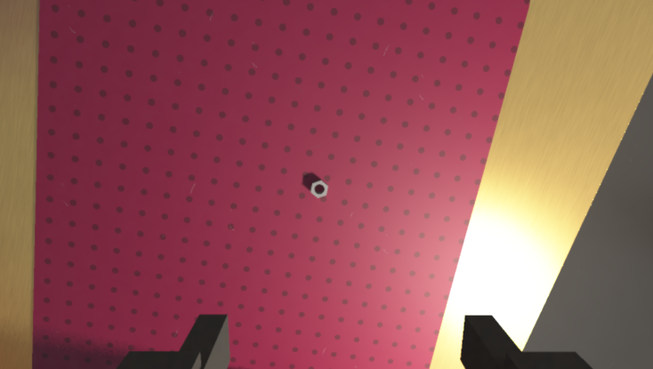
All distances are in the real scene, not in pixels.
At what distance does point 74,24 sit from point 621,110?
0.538 metres

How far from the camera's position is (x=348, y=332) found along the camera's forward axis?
1.367 feet

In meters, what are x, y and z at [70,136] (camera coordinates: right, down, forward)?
(-0.245, -0.046, 0.350)

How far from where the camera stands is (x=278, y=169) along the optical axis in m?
0.371

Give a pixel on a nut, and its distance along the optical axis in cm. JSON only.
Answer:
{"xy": [321, 193], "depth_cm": 37.2}

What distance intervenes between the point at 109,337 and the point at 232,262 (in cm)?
16.0

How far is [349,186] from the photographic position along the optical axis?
0.380 metres

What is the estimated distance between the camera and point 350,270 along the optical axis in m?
0.400

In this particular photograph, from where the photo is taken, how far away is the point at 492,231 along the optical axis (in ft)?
1.324

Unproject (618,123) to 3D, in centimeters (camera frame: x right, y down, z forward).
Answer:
(30.3, -6.3, 38.6)

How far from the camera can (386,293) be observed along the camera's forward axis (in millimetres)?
409

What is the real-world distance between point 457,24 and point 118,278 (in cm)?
42.6

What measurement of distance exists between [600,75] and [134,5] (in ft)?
1.487

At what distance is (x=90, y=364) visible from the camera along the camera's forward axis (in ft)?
1.327

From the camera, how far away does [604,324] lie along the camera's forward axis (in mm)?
1324
